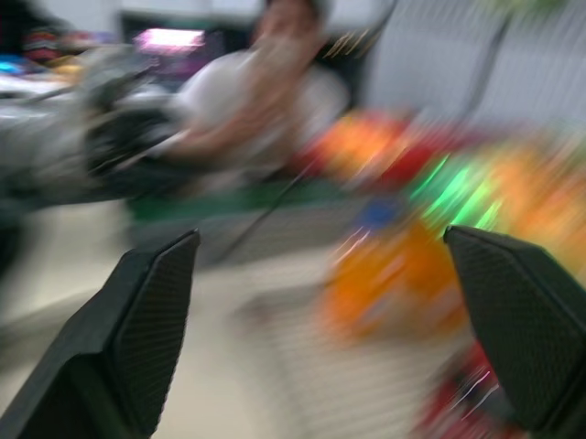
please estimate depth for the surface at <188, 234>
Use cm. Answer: 9.7 centimetres
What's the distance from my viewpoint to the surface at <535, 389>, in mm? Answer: 69 millimetres
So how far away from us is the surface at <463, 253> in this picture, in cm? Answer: 9.5 centimetres
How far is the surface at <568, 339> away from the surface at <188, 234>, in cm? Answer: 8.4 centimetres
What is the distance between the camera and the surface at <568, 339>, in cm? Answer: 6.0 centimetres
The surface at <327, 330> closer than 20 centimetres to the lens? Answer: no
